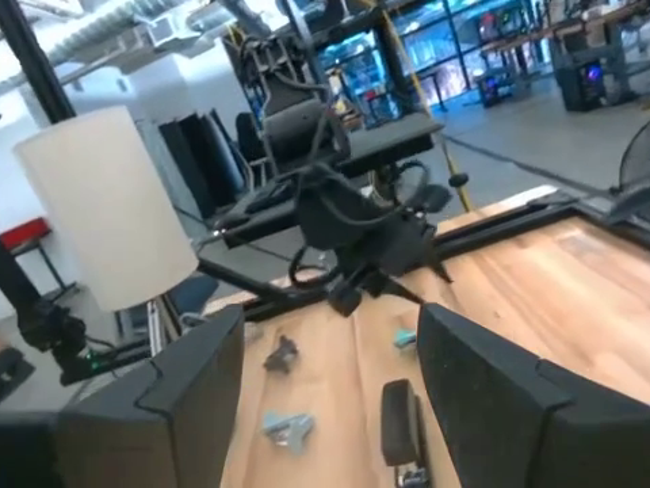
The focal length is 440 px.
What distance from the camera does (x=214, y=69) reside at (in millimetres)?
5468

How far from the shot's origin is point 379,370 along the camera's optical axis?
55.0 cm

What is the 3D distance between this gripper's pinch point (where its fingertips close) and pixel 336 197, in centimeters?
30.1

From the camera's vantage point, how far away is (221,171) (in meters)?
5.45

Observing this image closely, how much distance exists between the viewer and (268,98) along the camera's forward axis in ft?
1.59

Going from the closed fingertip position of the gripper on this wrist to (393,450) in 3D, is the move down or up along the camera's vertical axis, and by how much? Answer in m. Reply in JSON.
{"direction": "down", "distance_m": 0.150}

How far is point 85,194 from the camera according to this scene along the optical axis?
1.730 ft

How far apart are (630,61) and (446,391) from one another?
5429 millimetres

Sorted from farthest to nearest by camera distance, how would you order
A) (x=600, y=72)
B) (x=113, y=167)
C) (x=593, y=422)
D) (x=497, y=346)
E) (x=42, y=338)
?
(x=600, y=72)
(x=42, y=338)
(x=113, y=167)
(x=497, y=346)
(x=593, y=422)

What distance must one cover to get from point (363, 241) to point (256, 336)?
0.37 metres

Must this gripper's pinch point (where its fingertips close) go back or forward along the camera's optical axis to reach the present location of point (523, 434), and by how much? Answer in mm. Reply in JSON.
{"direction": "back", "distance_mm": 42}

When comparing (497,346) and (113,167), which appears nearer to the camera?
(497,346)

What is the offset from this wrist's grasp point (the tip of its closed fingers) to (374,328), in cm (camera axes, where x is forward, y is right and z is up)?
(53.7, 6.8, -10.4)

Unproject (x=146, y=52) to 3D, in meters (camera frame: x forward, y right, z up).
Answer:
(5.207, -2.172, 2.336)

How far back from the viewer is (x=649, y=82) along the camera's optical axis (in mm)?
4279

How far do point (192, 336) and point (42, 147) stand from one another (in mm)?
538

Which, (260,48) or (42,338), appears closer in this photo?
(260,48)

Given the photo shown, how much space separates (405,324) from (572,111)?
16.842ft

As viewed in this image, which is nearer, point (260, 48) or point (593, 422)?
point (593, 422)

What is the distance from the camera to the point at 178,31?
5.19 metres

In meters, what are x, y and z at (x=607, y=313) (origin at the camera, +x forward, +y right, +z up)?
(0.503, 0.309, -0.077)

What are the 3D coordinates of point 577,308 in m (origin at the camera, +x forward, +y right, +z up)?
(0.528, 0.291, -0.074)

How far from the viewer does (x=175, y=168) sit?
5.29m

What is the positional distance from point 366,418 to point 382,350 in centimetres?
12.3

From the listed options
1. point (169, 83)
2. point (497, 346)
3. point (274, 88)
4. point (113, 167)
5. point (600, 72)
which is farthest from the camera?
point (169, 83)

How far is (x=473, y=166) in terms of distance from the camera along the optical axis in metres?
4.37

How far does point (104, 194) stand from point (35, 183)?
0.278 feet
